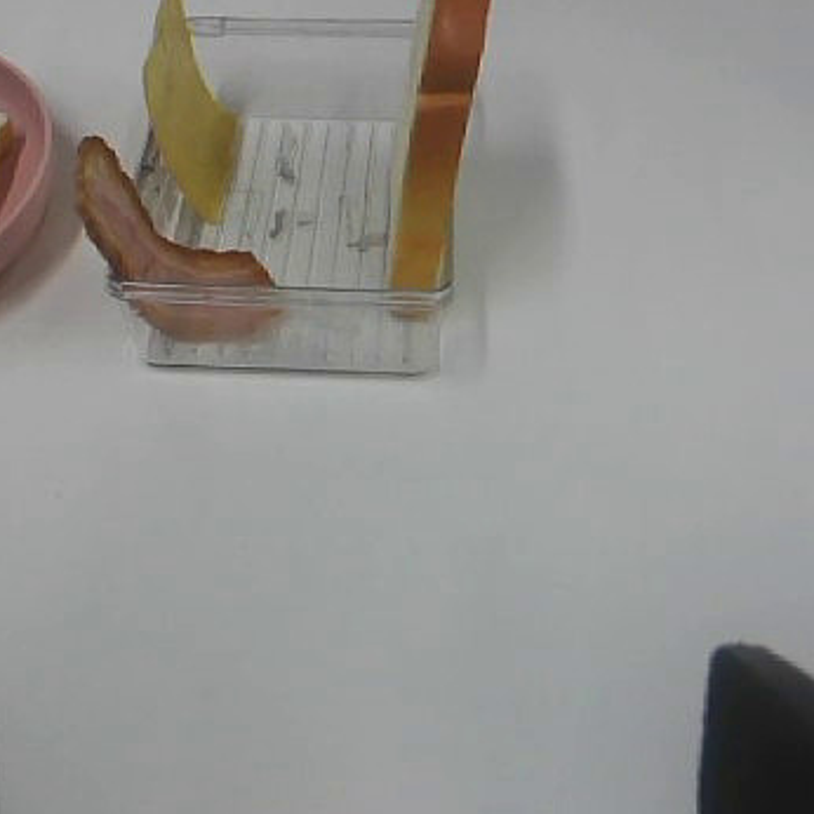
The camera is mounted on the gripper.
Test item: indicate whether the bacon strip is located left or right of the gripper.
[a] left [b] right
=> [a] left
